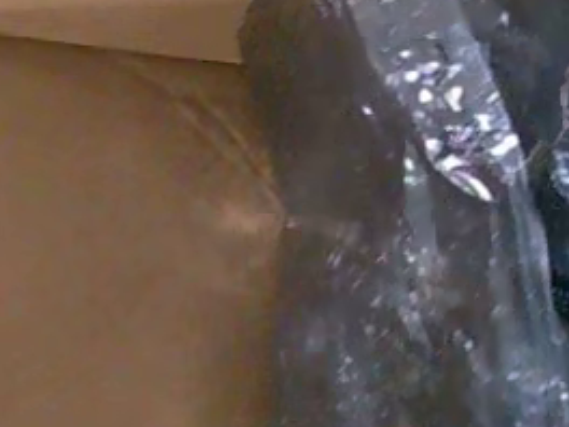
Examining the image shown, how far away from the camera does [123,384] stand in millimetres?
239

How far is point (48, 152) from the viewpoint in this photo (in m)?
0.23

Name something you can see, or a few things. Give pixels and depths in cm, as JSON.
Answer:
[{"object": "box", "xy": [72, 283], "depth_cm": 23.4}]

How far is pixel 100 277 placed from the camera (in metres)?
0.24

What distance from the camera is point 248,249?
0.27 metres

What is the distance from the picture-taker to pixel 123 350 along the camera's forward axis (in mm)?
240

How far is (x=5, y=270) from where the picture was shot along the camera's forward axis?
0.22 metres

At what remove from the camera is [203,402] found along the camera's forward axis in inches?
9.97

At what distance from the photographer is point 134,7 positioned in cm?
21.7
